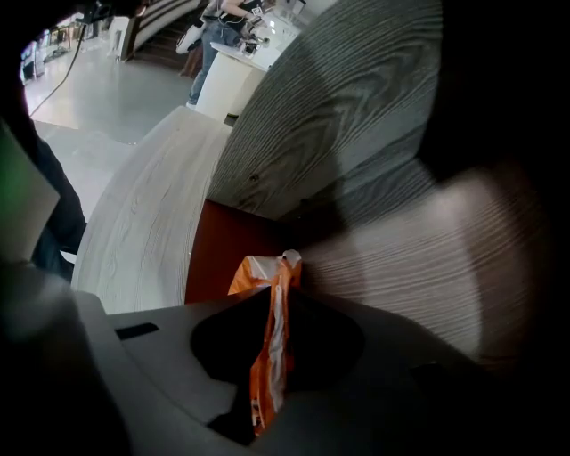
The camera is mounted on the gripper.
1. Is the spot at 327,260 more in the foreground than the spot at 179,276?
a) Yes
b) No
a)
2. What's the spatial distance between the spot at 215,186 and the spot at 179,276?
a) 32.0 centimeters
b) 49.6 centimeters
a)
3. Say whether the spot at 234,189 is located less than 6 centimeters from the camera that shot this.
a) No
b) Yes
a)
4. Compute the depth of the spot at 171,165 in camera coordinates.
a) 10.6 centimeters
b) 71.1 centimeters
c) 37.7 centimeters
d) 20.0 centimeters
c)
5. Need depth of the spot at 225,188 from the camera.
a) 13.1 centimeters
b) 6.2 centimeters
a)
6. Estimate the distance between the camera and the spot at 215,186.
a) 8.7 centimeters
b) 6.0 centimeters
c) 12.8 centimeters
c)
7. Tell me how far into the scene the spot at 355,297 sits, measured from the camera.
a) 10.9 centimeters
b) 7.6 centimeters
a)
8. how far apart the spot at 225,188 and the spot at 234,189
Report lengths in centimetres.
0.9 centimeters
